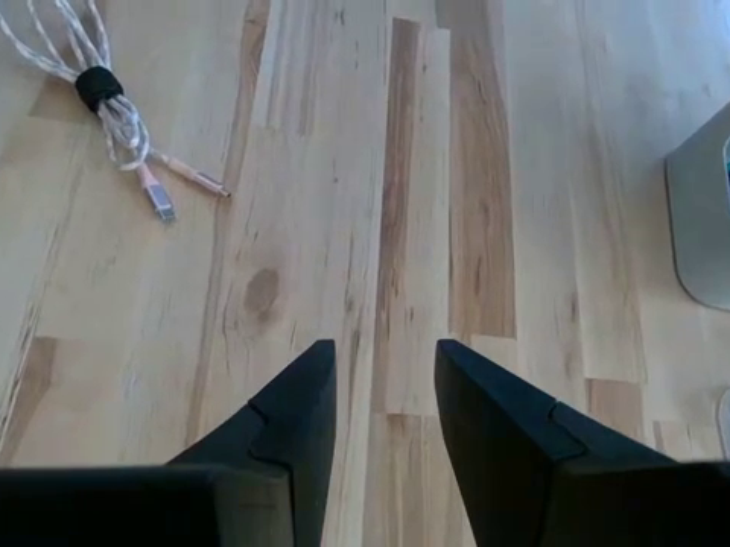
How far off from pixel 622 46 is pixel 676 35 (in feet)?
0.194

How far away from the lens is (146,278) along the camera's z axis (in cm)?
26.3

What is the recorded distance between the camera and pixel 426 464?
26.5 centimetres

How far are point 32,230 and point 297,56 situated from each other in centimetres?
19.7

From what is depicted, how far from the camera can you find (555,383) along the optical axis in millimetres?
297

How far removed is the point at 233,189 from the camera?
29.1 centimetres

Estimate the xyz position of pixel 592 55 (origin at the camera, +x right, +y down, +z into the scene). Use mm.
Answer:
(179, -173, 394)

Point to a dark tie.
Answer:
(101,99)

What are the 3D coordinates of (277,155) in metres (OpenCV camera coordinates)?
(-0.055, -0.073, 0.305)

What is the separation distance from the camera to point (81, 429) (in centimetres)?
23.4

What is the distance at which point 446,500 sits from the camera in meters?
0.262

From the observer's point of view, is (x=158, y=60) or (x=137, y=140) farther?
(x=158, y=60)

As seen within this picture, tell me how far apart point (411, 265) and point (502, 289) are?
0.060 m

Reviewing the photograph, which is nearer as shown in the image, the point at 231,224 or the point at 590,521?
the point at 590,521

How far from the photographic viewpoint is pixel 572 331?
311 mm

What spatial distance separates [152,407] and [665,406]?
0.982 feet

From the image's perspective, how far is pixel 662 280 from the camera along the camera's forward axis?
339mm

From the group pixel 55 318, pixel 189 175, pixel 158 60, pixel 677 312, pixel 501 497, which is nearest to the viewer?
pixel 501 497
